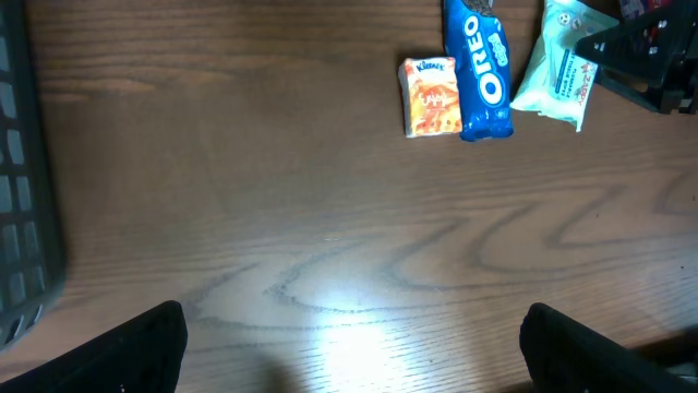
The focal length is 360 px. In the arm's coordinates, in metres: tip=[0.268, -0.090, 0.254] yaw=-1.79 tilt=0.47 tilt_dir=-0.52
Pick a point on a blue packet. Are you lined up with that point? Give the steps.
Blue packet: at (476, 37)
Where the gripper would land: (310, 227)
Error right in the image ≈ 0.154 m
Error up in the image ≈ 0.185 m
Image right, in the arm's axes = (cos(yaw), sin(yaw)) = (cos(-1.79), sin(-1.79)) = (-0.217, -0.976)
Image up, in the arm's axes = (-sin(yaw), cos(yaw)) = (0.976, -0.217)
Move = error right × image right + error up × image up = 0.154 × (-0.217, -0.976) + 0.185 × (0.976, -0.217) = (0.147, -0.190) m
Goal = tip + move = (0.268, -0.090) + (0.147, -0.190) = (0.415, -0.280) m
Length of the move = √(0.147² + (-0.190)²) = 0.240 m
Lined up (within 0.02 m)? 0.240 ≥ 0.02, so no
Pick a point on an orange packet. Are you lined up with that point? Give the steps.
Orange packet: at (428, 75)
Where the gripper would land: (310, 227)
Error right in the image ≈ 0.110 m
Error up in the image ≈ 0.147 m
Image right, in the arm's axes = (cos(yaw), sin(yaw)) = (cos(-1.79), sin(-1.79)) = (-0.217, -0.976)
Image up, in the arm's axes = (-sin(yaw), cos(yaw)) = (0.976, -0.217)
Move = error right × image right + error up × image up = 0.110 × (-0.217, -0.976) + 0.147 × (0.976, -0.217) = (0.120, -0.139) m
Goal = tip + move = (0.268, -0.090) + (0.120, -0.139) = (0.388, -0.229) m
Length of the move = √(0.120² + (-0.139)²) = 0.184 m
Lined up (within 0.02 m)? 0.184 ≥ 0.02, so no
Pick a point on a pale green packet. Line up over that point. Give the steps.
Pale green packet: at (558, 80)
Where the gripper would land: (310, 227)
Error right in the image ≈ 0.254 m
Error up in the image ≈ 0.154 m
Image right, in the arm's axes = (cos(yaw), sin(yaw)) = (cos(-1.79), sin(-1.79)) = (-0.217, -0.976)
Image up, in the arm's axes = (-sin(yaw), cos(yaw)) = (0.976, -0.217)
Move = error right × image right + error up × image up = 0.254 × (-0.217, -0.976) + 0.154 × (0.976, -0.217) = (0.095, -0.281) m
Goal = tip + move = (0.268, -0.090) + (0.095, -0.281) = (0.363, -0.371) m
Length of the move = √(0.095² + (-0.281)²) = 0.297 m
Lined up already (within 0.02 m)? 0.297 ≥ 0.02, so no
